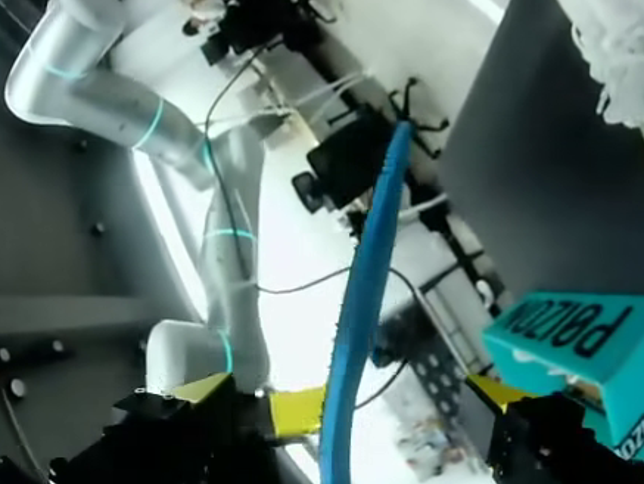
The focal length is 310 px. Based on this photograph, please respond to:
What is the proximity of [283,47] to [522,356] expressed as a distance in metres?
4.233

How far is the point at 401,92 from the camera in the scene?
2196 mm

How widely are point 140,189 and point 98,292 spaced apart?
124.9 centimetres

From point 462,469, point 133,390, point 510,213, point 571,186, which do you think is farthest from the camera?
point 462,469

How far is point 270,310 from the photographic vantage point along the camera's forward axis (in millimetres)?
3112

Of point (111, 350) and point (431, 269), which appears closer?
point (111, 350)

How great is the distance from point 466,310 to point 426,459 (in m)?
1.747

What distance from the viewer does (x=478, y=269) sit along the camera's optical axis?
9.116 feet

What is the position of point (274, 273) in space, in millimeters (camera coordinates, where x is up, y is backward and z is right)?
(-320, -3153, -484)

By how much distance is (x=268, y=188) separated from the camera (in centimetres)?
328.2

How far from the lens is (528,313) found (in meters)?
0.481

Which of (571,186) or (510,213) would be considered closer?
(571,186)

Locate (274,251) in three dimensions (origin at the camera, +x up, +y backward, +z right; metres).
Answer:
(-0.095, -3.180, -0.485)

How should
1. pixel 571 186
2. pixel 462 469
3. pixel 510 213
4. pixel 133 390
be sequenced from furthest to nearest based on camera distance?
1. pixel 462 469
2. pixel 133 390
3. pixel 510 213
4. pixel 571 186

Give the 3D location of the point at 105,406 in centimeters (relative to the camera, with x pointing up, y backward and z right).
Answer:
(-124.0, -177.4, -177.0)

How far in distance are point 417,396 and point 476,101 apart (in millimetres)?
2690

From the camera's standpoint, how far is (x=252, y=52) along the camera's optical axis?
2.939 metres

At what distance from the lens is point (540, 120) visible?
0.306 metres

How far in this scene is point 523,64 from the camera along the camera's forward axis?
0.896 ft

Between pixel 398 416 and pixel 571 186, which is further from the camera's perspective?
pixel 398 416

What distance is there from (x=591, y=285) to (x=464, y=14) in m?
1.369

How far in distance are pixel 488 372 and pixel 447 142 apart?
2959 millimetres

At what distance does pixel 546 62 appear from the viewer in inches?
9.39
